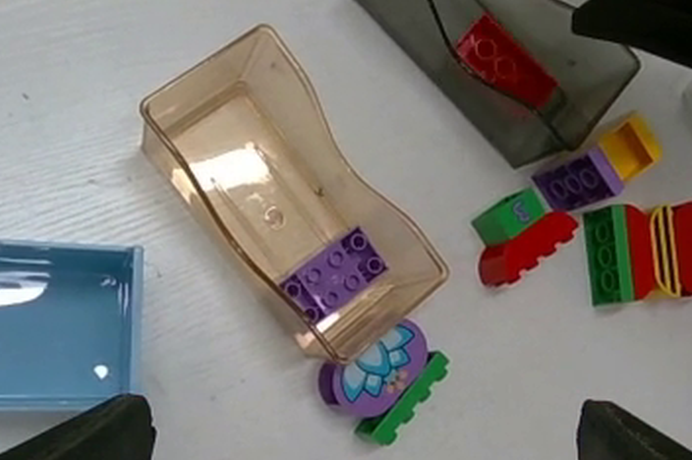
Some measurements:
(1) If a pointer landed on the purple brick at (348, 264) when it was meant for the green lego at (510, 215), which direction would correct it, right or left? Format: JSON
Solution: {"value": "right"}
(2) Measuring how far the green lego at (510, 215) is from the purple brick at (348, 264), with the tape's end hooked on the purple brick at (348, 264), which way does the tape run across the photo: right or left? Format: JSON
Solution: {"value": "right"}
